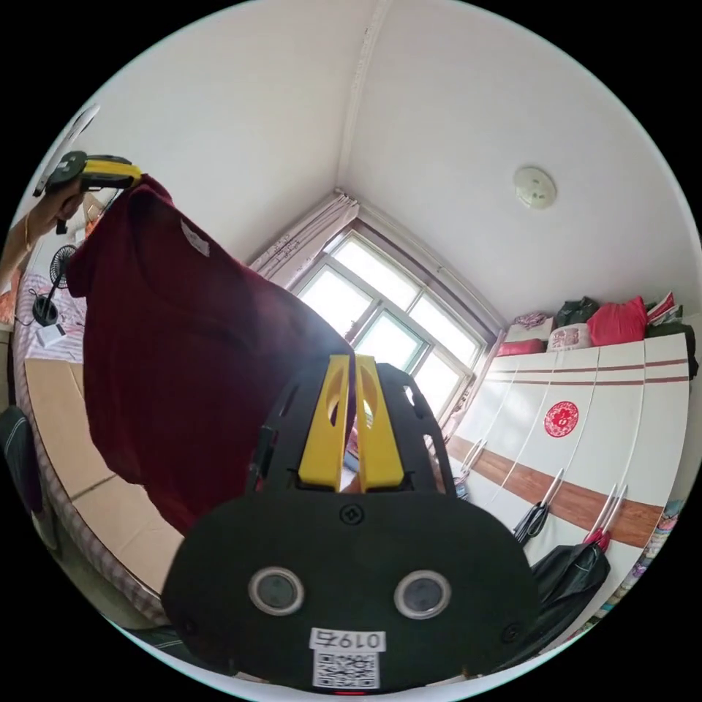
camera range to point (x=316, y=299):
8.8 feet
line length point (x=458, y=365) to point (x=505, y=389):
3.1 feet
distance from point (x=390, y=198) to point (x=488, y=233):
4.2 feet
measured depth of point (x=379, y=273):
9.4 feet
